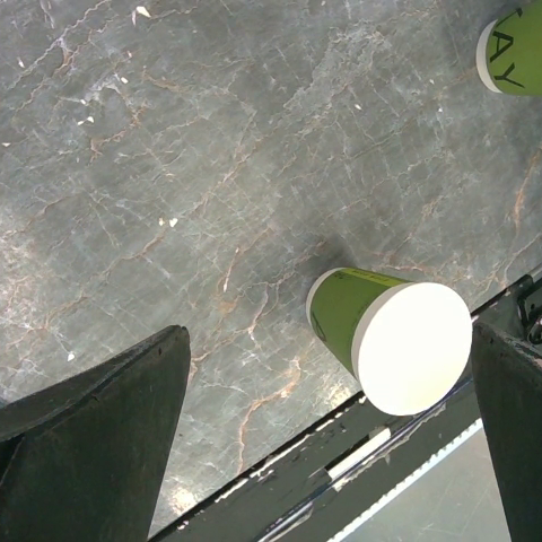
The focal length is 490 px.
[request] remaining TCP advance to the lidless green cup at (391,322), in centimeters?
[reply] Still 8.4 centimeters.
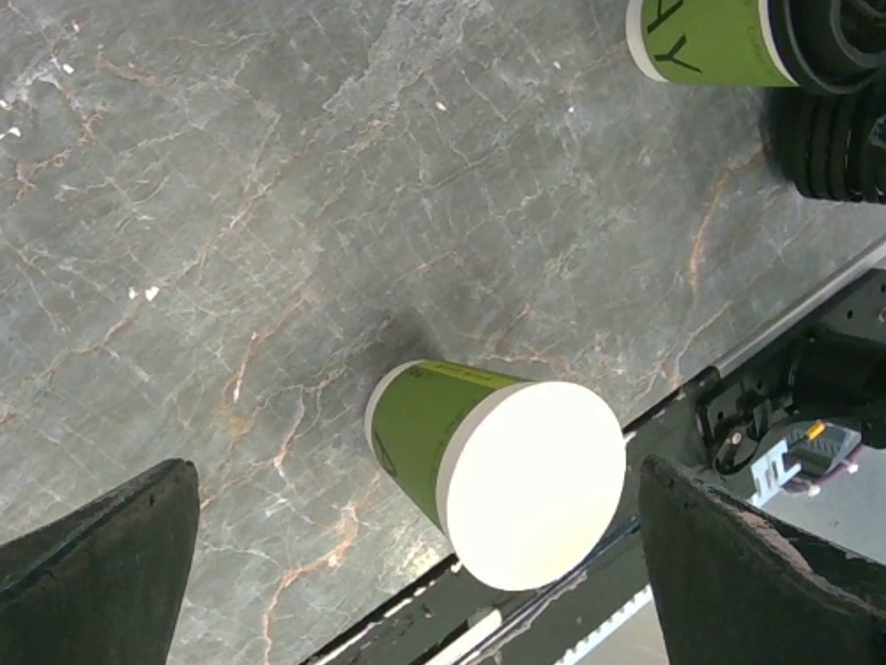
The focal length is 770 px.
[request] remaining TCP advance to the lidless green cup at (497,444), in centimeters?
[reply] Still 8.7 centimeters.
